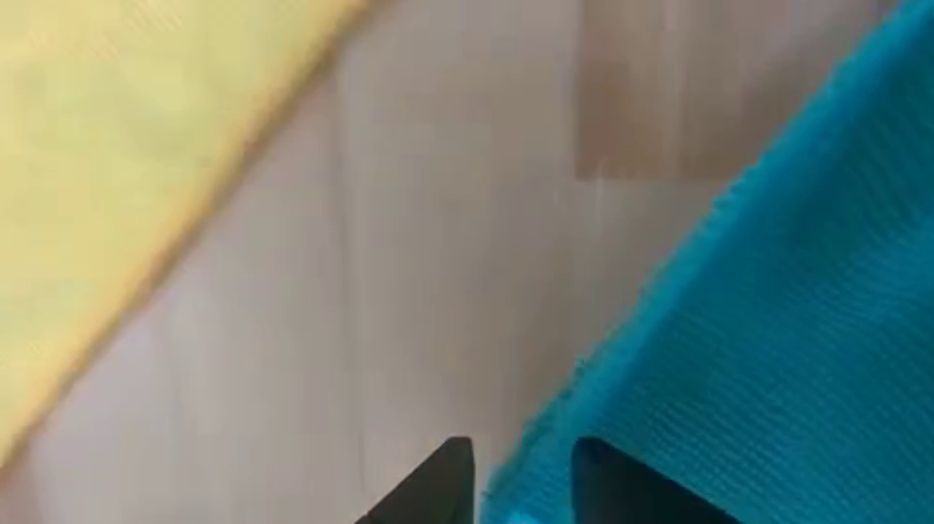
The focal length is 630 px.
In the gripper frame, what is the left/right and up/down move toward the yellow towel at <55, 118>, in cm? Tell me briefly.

Shift 9.7 centimetres left and 5.6 centimetres up.

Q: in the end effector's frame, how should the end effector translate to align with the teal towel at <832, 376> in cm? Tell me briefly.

Shift it 4.7 centimetres right and 1.8 centimetres up.

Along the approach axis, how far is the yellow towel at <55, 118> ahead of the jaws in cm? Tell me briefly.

It's 4.5 centimetres.

